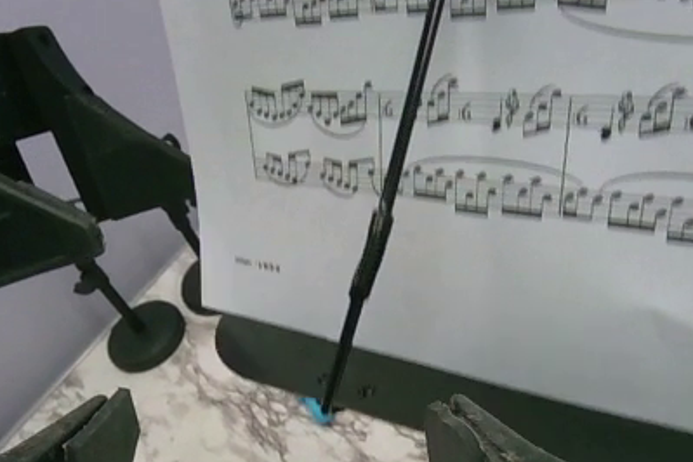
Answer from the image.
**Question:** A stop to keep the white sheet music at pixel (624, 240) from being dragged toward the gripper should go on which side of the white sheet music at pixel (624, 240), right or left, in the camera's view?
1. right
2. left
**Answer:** 2.

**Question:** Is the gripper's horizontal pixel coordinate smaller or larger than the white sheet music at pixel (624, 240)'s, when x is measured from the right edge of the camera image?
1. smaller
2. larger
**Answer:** 2.

